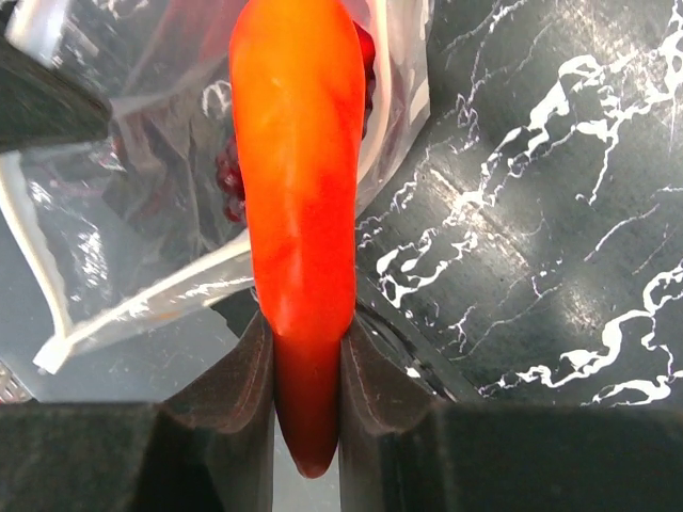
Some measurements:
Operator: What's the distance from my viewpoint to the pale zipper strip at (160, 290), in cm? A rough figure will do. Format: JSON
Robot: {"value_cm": 19}
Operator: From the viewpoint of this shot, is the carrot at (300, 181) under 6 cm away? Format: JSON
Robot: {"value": false}
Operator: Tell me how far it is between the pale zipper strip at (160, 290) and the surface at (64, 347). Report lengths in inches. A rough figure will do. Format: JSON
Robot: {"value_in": 2}
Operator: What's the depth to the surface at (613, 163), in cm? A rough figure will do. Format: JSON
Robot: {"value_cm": 30}
